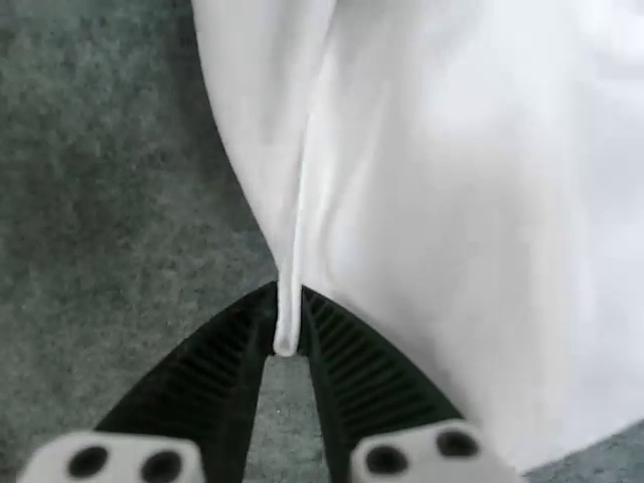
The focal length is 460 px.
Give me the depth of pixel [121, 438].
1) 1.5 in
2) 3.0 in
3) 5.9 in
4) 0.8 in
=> 2)
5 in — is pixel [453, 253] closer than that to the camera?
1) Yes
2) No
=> 2)
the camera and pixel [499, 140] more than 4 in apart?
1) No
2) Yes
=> 2)
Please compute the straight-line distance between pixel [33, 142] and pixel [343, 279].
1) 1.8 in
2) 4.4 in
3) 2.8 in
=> 2)
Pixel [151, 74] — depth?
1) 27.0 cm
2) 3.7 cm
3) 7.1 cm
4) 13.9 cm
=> 4)
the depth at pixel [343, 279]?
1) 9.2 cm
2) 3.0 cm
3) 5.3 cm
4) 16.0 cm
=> 4)
